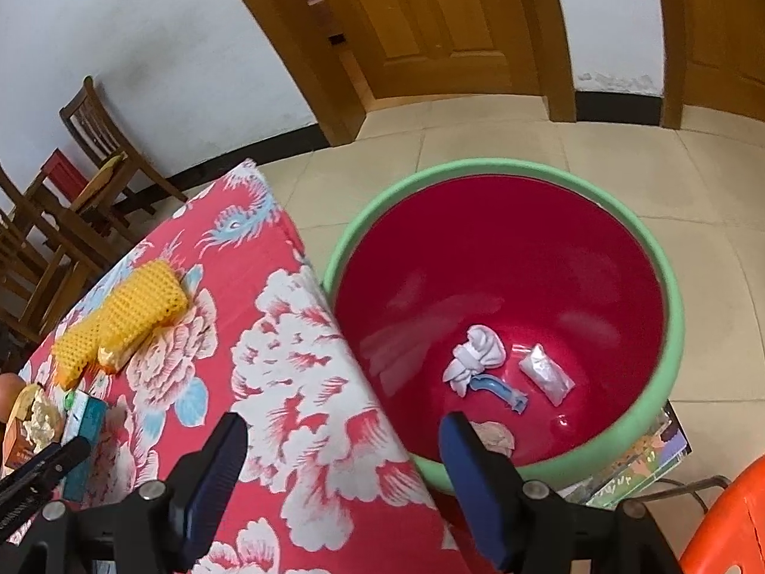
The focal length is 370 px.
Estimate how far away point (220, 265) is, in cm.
30.4
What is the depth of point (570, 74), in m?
0.79
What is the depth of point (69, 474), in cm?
21.8
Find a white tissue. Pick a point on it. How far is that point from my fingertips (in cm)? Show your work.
Where the fingertips would meet: pixel (344, 426), depth ≈ 12.9 cm
White tissue: pixel (484, 351), depth ≈ 39.9 cm
Ahead = object depth − fingertip depth = 39.9 − 12.9 = 27.0 cm
Right of the fingertips ≈ 16.3 cm
Down from the fingertips ≈ -0.7 cm
Total distance = √(ahead² + right² + down²) = √(27.0² + 16.3² + (-0.7)²) = 31.5 cm
